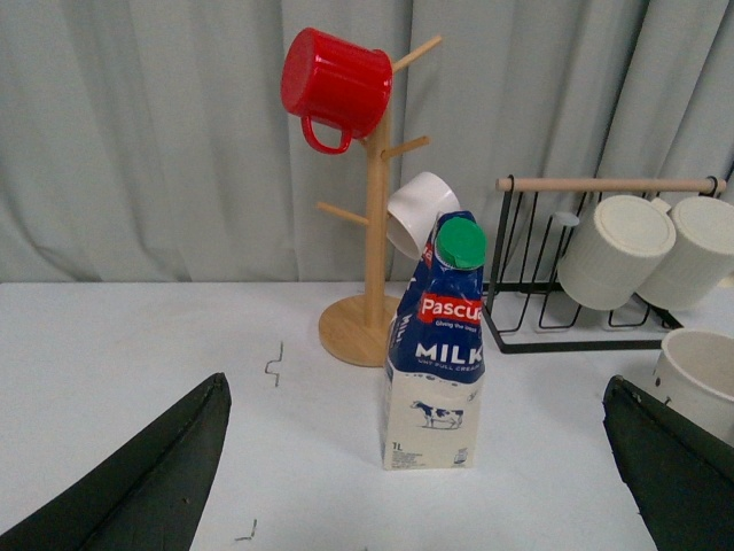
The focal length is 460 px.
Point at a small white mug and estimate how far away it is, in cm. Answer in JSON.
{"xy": [617, 246], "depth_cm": 41.3}
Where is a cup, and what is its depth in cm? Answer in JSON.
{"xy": [335, 80], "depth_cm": 34.3}
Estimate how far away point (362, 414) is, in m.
0.431
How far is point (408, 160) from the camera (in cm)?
51.3
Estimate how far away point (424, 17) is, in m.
0.428
